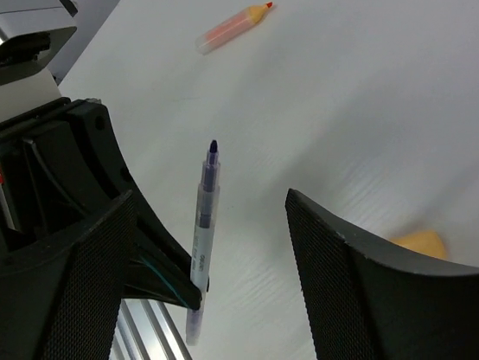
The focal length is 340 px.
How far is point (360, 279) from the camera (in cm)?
7.7
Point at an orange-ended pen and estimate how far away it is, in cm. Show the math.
Position in the image: (233, 25)
Edges: (197, 49), (272, 3)
Span in the image = sqrt((272 - 197)**2 + (49 - 3)**2) = 88 px
Actual span ~ 10.4 cm
Distance = focal length * actual span / span in the image = 340 * 10.4 / 88 = 40.2 cm
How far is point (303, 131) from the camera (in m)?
0.321
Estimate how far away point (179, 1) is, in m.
0.478
